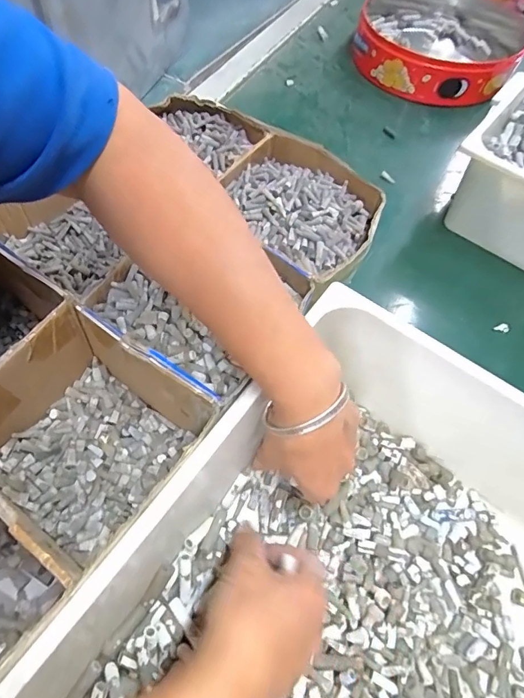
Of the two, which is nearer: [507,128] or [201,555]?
[201,555]

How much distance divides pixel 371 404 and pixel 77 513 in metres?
0.248

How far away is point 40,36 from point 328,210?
0.851ft

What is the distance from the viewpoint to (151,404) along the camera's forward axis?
378 mm

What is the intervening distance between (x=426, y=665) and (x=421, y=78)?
0.664 metres

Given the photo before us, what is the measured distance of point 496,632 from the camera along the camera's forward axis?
35.4cm

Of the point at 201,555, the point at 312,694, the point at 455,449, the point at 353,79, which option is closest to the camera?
the point at 312,694

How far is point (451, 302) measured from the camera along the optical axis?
19.59 inches

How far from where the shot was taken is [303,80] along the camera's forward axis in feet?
2.149

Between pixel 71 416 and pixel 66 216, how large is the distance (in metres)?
0.201

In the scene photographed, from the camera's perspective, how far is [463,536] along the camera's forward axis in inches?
14.93

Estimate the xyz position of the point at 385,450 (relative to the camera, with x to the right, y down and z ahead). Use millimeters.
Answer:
(99, 81, 395)

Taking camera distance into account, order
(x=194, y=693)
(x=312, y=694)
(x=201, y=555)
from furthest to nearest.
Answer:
(x=201, y=555) > (x=312, y=694) > (x=194, y=693)

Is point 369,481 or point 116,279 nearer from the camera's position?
point 116,279

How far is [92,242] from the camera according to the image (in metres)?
0.415

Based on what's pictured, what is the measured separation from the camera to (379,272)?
0.524 meters

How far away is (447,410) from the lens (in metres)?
0.360

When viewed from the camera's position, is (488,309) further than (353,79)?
No

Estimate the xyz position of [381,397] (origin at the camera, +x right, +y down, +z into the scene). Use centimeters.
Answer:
(9.5, 3.6, 38.4)

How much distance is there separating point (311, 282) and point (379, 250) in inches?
9.15

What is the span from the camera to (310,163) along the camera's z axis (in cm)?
41.1

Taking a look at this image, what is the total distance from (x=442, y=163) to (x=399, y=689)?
1.753 feet

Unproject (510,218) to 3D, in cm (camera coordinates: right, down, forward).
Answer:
(25.3, -14.0, 48.2)
